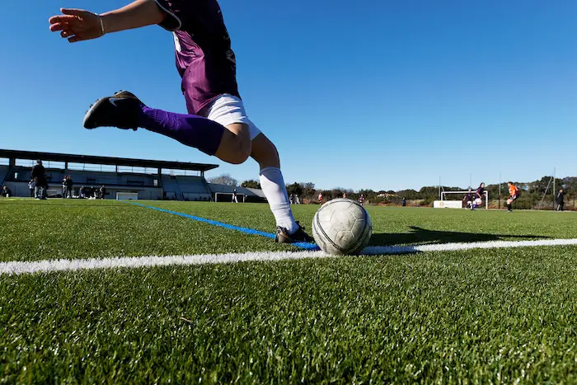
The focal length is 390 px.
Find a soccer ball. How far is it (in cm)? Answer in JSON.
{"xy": [342, 227], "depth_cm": 150.5}
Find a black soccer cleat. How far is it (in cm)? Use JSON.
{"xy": [114, 112], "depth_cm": 140.9}
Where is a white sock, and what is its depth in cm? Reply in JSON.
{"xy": [278, 198], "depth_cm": 182.8}
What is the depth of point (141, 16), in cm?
129.7
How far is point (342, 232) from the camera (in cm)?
149.6
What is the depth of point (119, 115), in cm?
141.7
